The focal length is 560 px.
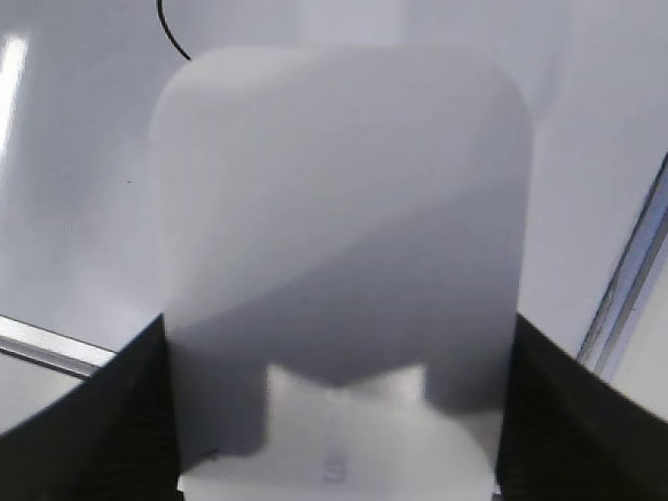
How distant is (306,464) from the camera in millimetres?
106

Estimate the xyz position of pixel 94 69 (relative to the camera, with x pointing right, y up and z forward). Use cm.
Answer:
(-11.7, 8.8, 27.3)

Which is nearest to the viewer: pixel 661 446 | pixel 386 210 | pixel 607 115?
pixel 661 446

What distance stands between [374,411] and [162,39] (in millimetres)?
230

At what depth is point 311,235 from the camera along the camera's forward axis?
0.092 m

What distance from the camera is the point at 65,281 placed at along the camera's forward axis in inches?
11.87

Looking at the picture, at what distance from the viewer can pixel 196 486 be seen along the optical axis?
0.109 metres

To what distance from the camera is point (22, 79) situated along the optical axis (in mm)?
276

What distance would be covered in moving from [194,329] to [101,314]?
23.1cm

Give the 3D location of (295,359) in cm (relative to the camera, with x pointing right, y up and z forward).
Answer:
(-0.7, -1.9, 9.9)

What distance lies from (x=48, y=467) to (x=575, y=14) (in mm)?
276

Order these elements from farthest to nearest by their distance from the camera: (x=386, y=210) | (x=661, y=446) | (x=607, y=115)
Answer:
(x=607, y=115) → (x=386, y=210) → (x=661, y=446)

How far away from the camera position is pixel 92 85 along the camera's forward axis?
10.84 inches

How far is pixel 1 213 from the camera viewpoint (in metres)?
0.294

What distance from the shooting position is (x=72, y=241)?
0.296m

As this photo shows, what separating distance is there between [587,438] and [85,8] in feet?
0.929

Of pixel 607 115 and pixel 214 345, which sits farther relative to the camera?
pixel 607 115

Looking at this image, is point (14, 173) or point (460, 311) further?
point (14, 173)

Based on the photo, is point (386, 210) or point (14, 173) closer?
point (386, 210)

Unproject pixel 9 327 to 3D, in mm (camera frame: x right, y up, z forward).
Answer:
(-174, -41, 309)

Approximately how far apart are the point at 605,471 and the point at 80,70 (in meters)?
0.283

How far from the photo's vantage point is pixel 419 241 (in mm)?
92

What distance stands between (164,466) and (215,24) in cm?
22.3
